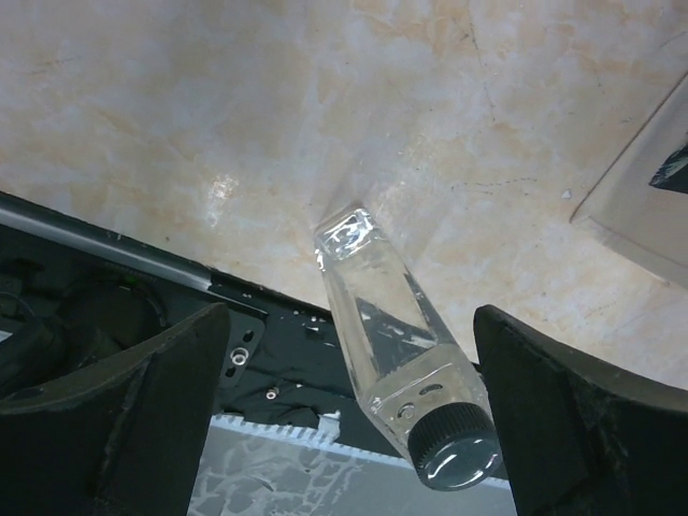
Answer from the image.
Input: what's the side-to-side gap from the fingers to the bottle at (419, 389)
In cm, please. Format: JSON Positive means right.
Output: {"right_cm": 2.6}
